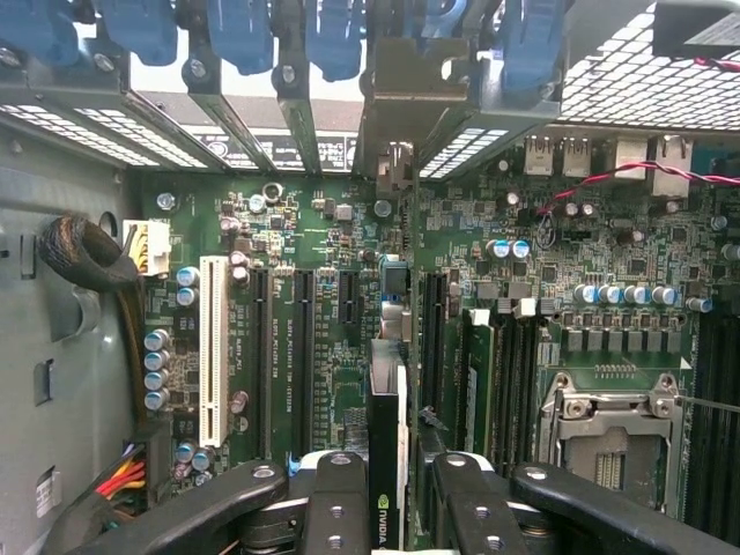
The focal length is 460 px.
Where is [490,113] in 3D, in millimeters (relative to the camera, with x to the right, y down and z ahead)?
(29, -41, 110)

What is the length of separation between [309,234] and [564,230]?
0.123 meters

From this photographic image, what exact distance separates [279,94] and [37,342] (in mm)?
118

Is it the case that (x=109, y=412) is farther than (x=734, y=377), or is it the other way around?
(x=734, y=377)

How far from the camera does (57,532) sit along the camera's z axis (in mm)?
154

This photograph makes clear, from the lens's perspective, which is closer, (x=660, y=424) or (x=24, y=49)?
(x=24, y=49)

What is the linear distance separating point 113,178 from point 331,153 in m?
0.098

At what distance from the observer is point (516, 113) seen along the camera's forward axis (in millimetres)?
109

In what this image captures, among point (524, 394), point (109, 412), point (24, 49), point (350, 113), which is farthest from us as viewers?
point (524, 394)

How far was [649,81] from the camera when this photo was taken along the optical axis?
0.134 m

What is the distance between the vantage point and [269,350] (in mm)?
215

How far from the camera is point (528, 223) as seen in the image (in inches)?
8.68

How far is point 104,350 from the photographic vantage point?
191 mm

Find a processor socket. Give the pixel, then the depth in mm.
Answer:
(613,433), 229 mm

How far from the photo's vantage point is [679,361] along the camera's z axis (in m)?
0.231

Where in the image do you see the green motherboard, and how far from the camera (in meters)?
(323,347), 0.218 meters

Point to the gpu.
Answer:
(389, 439)

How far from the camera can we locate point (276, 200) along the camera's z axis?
21.3 centimetres

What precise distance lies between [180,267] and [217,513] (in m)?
0.149

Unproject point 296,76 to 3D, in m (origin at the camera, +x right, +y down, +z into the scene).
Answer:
(-0.016, -0.047, 0.103)
